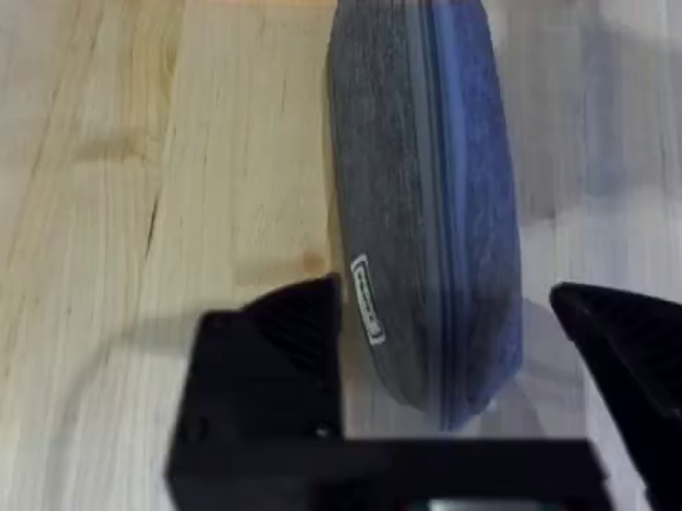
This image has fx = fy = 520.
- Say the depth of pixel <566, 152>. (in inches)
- 11.4 in
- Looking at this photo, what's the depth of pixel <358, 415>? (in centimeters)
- 25.0 cm
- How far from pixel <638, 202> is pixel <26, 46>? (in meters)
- 0.351 m
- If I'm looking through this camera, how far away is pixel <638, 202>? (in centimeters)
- 28.5 cm
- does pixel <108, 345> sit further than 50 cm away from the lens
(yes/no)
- no
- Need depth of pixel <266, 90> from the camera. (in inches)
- 11.4 in
